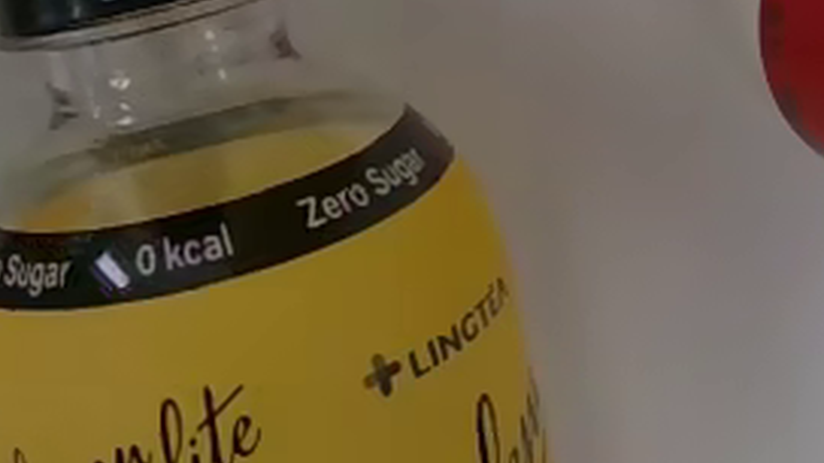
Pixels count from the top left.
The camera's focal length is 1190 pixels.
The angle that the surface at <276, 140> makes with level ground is 59°.
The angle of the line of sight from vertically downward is 21°.
